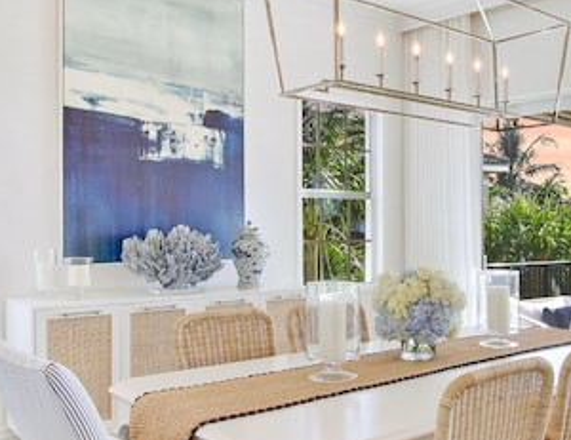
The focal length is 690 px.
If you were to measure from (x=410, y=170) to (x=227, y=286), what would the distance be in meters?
1.95

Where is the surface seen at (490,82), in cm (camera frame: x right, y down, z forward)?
(154, -103, 510)

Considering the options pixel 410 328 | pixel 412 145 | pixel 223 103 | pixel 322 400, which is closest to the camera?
pixel 322 400

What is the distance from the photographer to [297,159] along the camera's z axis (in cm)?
506

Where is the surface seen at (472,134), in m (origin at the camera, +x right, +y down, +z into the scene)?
(1.45, -0.66, 5.27)

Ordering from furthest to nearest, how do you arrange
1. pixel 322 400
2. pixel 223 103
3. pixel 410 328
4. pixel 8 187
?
pixel 223 103
pixel 8 187
pixel 410 328
pixel 322 400

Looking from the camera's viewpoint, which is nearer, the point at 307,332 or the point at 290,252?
the point at 307,332

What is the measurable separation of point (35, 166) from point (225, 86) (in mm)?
1328

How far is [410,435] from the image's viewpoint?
1.73 metres

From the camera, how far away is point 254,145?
483cm

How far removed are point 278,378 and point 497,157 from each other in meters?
3.53

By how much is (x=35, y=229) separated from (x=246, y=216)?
136cm

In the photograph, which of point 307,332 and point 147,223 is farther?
point 147,223

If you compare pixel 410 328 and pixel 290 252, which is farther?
pixel 290 252

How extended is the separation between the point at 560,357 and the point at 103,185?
2729 mm

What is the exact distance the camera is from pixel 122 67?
4283 mm

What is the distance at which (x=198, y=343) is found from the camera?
2.67m

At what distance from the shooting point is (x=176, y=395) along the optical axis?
2.11m

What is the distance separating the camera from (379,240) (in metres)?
5.60

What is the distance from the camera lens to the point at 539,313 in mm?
4686

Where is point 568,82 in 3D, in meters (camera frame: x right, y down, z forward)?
(1.92, -0.93, 4.58)

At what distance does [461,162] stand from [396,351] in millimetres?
2915

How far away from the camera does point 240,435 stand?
1.74 meters
